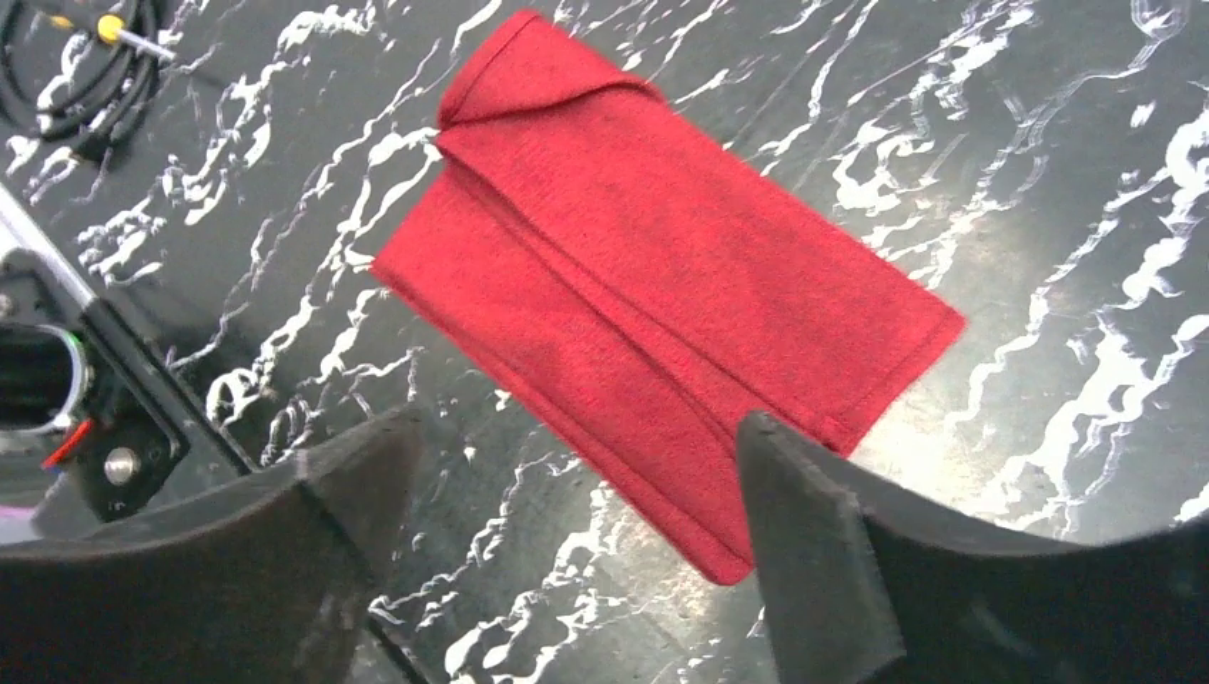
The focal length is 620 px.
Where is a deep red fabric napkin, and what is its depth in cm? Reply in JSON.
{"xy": [652, 295], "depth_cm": 29.4}
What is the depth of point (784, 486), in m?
0.112
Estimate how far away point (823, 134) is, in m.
0.293
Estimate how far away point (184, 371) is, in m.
0.366
